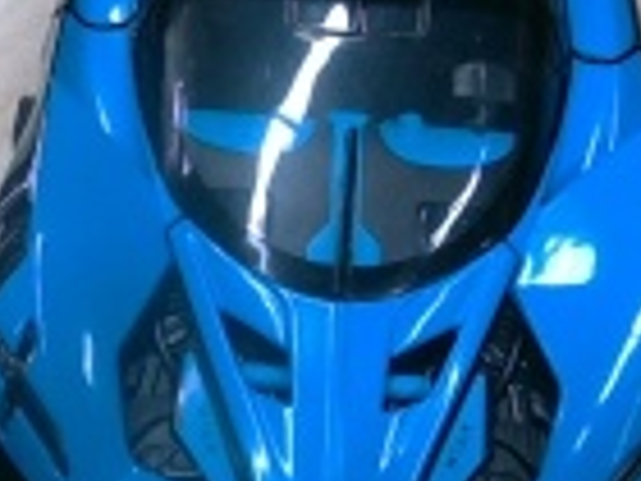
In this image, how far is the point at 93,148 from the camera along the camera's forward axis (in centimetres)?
9.0

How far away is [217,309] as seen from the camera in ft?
0.259

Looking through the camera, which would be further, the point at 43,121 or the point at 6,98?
the point at 6,98

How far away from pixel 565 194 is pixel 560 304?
10 mm

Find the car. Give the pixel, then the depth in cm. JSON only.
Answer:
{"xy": [350, 226], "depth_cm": 8.2}

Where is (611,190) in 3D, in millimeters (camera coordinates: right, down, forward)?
(24, -4, 87)

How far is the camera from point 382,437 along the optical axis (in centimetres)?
8.1

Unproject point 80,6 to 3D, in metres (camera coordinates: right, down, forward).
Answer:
(-0.024, -0.023, 0.097)

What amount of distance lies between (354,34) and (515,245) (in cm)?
2.3

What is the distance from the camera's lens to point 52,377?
0.077 meters

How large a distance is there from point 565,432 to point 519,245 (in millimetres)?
16

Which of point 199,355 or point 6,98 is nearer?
point 199,355

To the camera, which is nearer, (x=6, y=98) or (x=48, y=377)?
(x=48, y=377)

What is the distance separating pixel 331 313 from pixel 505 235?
0.016 meters

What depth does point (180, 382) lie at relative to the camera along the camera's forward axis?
3.05 inches

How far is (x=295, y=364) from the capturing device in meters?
0.078

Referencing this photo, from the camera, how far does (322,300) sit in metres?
0.079

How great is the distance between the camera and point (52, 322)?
0.078m
